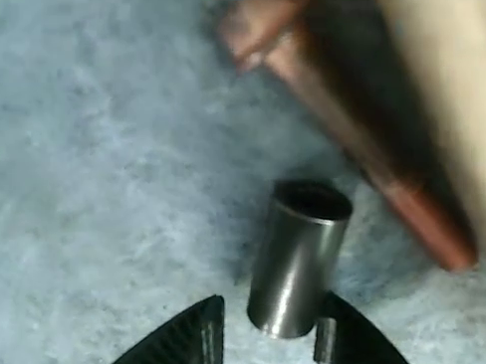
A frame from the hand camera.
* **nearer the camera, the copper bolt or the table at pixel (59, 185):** copper bolt
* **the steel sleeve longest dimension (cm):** 3.7
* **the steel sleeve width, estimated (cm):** 1.6
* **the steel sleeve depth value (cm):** 9.3
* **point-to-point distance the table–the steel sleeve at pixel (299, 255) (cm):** 6.2
